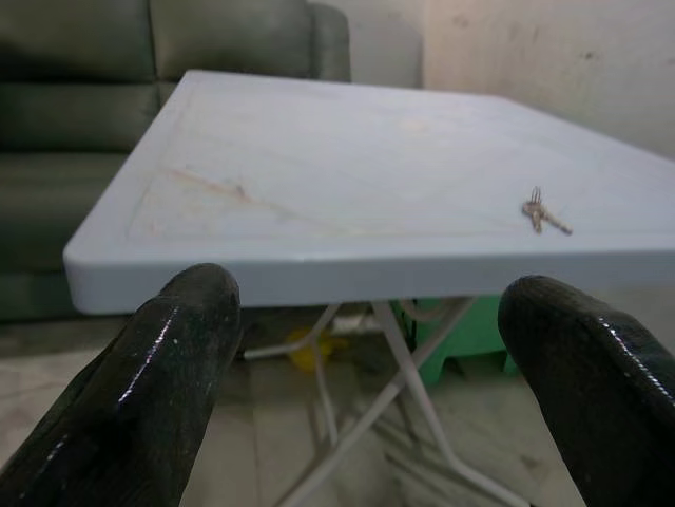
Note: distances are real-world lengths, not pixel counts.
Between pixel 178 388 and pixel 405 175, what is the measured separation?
1.450 ft

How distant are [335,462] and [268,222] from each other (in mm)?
636

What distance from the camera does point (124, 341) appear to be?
0.067m

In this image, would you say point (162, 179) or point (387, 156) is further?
point (387, 156)

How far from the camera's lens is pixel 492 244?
0.354 meters

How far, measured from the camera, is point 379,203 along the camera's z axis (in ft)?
1.340

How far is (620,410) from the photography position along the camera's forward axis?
0.064 meters

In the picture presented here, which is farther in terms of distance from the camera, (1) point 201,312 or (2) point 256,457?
(2) point 256,457

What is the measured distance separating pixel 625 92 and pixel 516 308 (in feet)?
3.552

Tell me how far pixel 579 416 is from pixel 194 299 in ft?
0.235

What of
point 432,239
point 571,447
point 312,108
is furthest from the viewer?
point 312,108

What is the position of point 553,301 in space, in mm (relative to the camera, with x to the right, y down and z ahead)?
(42, 9, 85)

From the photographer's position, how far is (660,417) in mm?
59

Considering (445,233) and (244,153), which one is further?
(244,153)

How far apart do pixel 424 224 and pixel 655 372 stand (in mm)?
320

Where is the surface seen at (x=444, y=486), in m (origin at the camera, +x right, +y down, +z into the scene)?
(0.226, 0.502, 0.931)

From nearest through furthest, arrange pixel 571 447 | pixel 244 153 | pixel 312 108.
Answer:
pixel 571 447 → pixel 244 153 → pixel 312 108

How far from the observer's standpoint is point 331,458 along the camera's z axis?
2.703ft

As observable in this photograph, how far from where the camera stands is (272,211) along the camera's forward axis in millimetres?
370

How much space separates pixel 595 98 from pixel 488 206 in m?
0.797

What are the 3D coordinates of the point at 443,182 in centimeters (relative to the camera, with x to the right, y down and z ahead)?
(11.3, -8.1, 47.4)

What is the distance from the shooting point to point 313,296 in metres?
0.314

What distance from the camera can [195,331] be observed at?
2.94 inches
